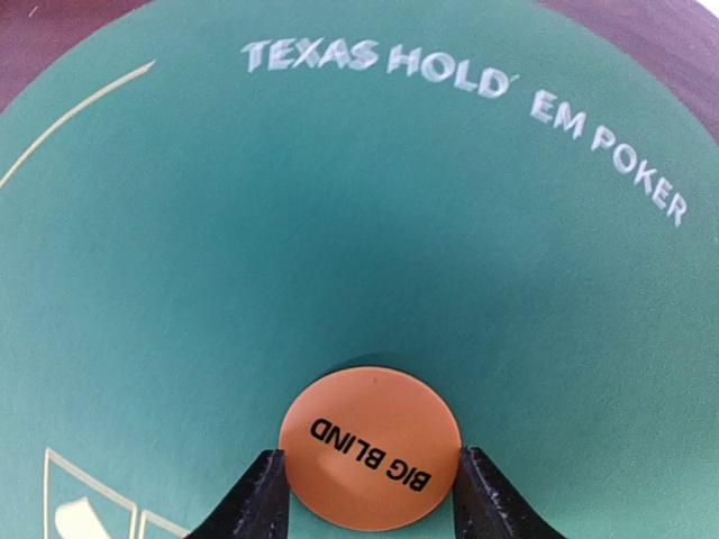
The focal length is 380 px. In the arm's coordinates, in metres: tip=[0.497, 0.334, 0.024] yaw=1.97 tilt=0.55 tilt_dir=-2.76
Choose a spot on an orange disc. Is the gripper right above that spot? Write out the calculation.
Orange disc: pixel (371, 442)
Where the gripper would land: (371, 471)
Error right in the picture: about 0.000 m
Error up in the picture: about 0.010 m
Picture right, in the arm's axes = (cos(yaw), sin(yaw)) = (cos(1.97), sin(1.97)) = (-0.389, 0.921)
Picture up, in the arm's axes = (-sin(yaw), cos(yaw)) = (-0.921, -0.389)
Move = error right * picture right + error up * picture up = 0.000 * (-0.389, 0.921) + 0.010 * (-0.921, -0.389) = (-0.009, -0.004) m
Goal = tip + move = (0.497, 0.334) + (-0.009, -0.004) = (0.488, 0.330) m
Distance to move = sqrt((-0.009)^2 + (-0.004)^2) = 0.010 m
Lined up (within 0.02 m)? 0.010 < 0.02, so yes
